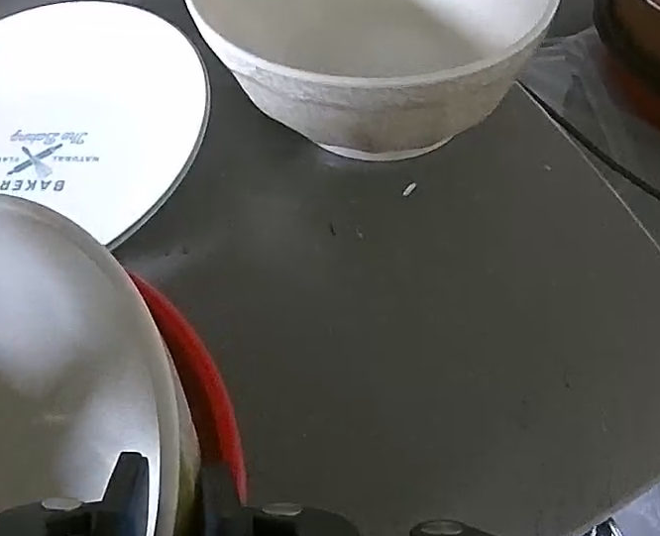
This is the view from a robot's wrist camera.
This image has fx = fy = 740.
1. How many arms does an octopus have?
Eight
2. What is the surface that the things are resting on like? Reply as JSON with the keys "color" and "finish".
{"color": "dark grey", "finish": "smooth, with small specks and marks"}
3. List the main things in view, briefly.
Off-white bowl, round white printed item, pale round dish, red curved item, black gripper parts
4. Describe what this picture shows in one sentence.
A dark grey tabletop seen from above holds an off-white bowl, a round white item printed with bakery lettering, and a pale round dish beside something red, with black gripper parts along the bottom edge.
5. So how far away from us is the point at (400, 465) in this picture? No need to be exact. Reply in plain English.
Depth: 25 cm.
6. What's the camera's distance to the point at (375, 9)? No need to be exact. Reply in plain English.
Close to 36 cm.
